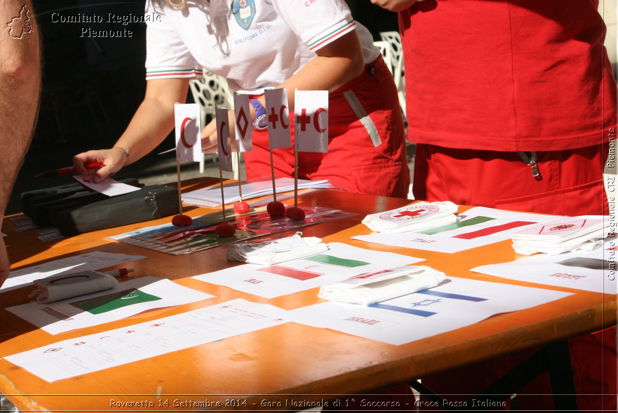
### Estimate the camera's range to the red uniform trousers at [349, 141].
A: 74 cm
B: 349 cm
C: 34 cm
D: 161 cm
D

### How distant is the red uniform trousers at [349, 141] from the white paper sheet at [424, 309]?
A: 70 cm
B: 34 cm
A

### Camera distance of the white paper sheet at [424, 309]?
A: 48 cm
B: 95 cm
B

### At what distance from the camera does the pen on table at [68, 170] appear?
A: 155 cm
B: 245 cm
C: 388 cm
D: 98 cm
A

### distance from camera to the printed form at [148, 338]?
A: 95 cm
B: 149 cm
A

### What depth would a depth sensor at the camera report for the folded white cloth at [382, 285]?
A: 210 cm
B: 99 cm
B

### How far is point [337, 176] from me, looking through this camera?
A: 52 cm
B: 163 cm
C: 92 cm
D: 287 cm
B

### Give the depth of point [263, 257] relative to the camera.
A: 191 cm
B: 114 cm
B

